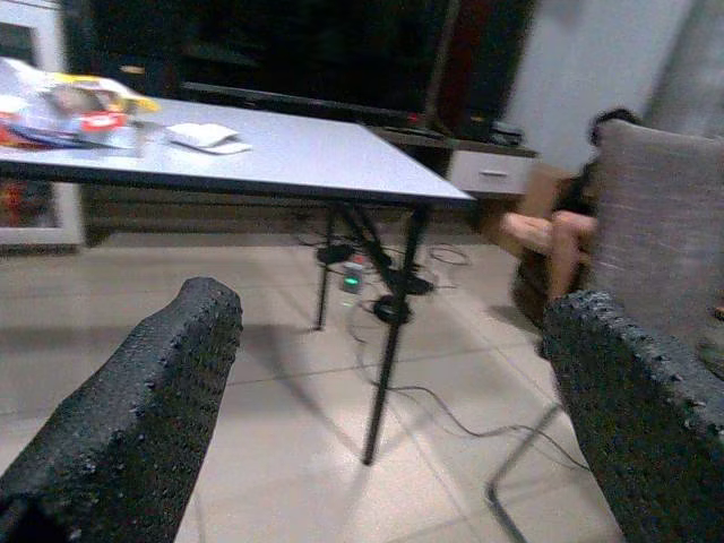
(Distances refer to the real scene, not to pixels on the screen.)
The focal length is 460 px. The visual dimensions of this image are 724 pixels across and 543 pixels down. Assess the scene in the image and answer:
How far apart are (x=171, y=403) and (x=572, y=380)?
74mm

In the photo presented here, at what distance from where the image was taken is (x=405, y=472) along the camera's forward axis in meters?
1.098

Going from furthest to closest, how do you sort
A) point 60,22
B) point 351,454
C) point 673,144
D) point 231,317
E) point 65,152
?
point 60,22
point 351,454
point 673,144
point 65,152
point 231,317

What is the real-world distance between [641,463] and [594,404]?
0.014 m

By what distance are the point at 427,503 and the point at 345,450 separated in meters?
0.226

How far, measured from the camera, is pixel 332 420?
3.955 feet

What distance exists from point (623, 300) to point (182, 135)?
0.843 meters

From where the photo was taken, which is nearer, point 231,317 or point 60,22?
point 231,317

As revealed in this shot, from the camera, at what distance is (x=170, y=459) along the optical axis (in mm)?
68

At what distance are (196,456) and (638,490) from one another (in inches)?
2.89

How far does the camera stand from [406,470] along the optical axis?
3.627 ft

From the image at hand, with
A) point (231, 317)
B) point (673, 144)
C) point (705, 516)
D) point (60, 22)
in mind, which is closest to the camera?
point (705, 516)

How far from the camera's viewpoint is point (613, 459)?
7.8 centimetres

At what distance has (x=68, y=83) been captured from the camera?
2.176 ft

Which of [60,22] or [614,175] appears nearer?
[614,175]

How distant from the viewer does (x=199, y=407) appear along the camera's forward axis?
3.11 inches

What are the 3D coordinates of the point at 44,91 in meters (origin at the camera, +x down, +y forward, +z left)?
(-0.239, 0.628, 0.435)

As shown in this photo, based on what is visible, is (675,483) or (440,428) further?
(440,428)

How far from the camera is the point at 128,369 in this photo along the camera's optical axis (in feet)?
0.213

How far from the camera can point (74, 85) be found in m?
0.669

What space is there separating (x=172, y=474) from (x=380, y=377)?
955 mm

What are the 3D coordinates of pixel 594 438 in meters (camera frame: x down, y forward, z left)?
(0.032, 0.084, -0.043)

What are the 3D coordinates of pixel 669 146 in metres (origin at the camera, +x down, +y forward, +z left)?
(-0.217, 0.835, -0.566)
